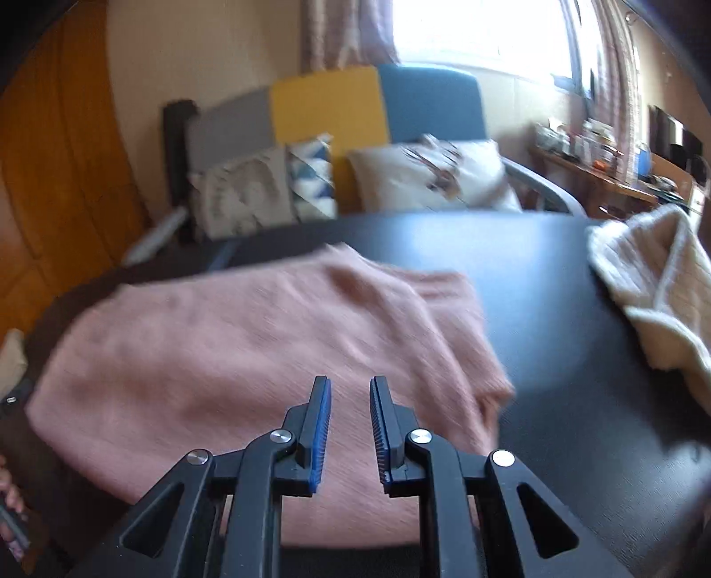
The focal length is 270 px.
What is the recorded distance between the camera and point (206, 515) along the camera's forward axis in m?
0.05

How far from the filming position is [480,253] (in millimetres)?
311

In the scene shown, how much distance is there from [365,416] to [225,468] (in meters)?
0.11

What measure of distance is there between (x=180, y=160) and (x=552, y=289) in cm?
124.2

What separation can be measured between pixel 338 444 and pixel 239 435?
63 mm

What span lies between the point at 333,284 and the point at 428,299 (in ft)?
0.28

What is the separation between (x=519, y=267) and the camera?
0.921 ft

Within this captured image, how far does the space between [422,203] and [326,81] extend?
55.3 centimetres

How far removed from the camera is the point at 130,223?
1006 millimetres

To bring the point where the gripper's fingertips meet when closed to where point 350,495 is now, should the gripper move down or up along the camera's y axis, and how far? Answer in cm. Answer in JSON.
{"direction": "down", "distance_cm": 6.2}

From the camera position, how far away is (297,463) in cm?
6.8

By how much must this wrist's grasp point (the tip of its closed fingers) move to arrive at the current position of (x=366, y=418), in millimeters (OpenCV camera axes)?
(9, 28, 28)

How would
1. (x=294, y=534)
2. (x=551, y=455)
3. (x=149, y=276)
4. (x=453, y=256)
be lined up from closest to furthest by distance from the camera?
(x=294, y=534) < (x=551, y=455) < (x=453, y=256) < (x=149, y=276)

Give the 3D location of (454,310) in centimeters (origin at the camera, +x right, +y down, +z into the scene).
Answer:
(8.6, -0.1, 21.3)

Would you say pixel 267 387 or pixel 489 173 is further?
pixel 489 173

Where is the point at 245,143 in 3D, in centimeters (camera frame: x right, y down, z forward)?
(-36.3, -58.9, 77.8)

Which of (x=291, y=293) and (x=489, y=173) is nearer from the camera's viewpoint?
(x=291, y=293)

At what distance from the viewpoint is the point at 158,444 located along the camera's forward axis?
0.14 metres

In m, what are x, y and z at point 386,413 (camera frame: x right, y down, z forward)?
(0.012, 0.034, 0.088)

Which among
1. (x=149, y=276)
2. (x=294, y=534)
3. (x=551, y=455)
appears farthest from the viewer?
(x=149, y=276)

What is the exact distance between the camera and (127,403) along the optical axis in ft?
0.54

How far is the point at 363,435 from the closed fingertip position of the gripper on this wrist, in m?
0.04

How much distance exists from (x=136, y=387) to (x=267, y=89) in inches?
39.20

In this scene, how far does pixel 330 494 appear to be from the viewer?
0.407 ft

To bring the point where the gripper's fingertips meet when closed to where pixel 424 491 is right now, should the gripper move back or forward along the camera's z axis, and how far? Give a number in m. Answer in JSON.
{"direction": "back", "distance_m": 0.069}

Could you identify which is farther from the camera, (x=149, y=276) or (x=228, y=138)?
(x=228, y=138)

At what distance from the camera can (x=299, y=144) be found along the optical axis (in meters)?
0.73
